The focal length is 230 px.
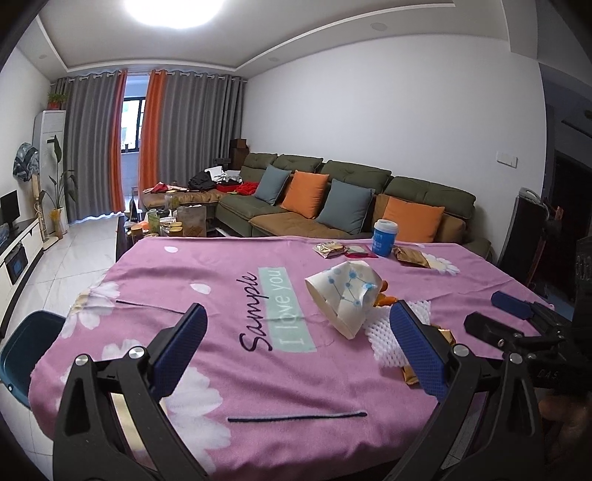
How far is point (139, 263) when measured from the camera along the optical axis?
372 mm

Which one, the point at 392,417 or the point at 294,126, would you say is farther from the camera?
the point at 294,126

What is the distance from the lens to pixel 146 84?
99.91 inches

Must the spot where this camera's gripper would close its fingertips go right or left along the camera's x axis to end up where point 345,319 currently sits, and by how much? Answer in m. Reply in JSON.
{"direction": "right", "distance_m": 0.059}

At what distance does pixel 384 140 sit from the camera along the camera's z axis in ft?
6.614

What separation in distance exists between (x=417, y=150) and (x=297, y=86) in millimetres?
1939

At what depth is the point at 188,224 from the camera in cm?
126.8

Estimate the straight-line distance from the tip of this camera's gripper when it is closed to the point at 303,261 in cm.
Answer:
36.3

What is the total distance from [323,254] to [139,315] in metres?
0.406

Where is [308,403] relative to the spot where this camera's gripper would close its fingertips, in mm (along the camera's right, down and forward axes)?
(10, 123, 41)

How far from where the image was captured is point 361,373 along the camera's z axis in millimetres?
212

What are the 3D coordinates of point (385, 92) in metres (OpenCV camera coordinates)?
(0.898, -1.469, 1.847)

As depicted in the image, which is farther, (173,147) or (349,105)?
(173,147)

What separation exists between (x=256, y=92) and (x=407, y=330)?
4231 millimetres

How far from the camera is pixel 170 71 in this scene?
102.34 inches

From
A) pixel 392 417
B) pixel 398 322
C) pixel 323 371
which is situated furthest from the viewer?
pixel 323 371

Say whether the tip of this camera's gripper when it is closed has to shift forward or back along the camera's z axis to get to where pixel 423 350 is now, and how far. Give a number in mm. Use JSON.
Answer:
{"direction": "back", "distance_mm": 56}

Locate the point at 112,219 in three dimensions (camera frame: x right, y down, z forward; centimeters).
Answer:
(-292.0, -26.6, 269.6)

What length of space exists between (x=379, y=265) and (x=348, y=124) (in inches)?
87.46

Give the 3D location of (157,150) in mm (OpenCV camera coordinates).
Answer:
(-2360, -1456, 3116)

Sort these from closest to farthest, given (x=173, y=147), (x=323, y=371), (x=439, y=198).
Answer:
(x=323, y=371), (x=439, y=198), (x=173, y=147)

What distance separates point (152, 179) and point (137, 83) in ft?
5.900

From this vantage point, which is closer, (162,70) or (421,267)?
(421,267)

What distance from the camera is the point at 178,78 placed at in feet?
9.127

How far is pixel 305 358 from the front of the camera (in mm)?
232

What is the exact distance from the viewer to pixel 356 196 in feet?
6.642

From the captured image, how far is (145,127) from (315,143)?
2.804 meters
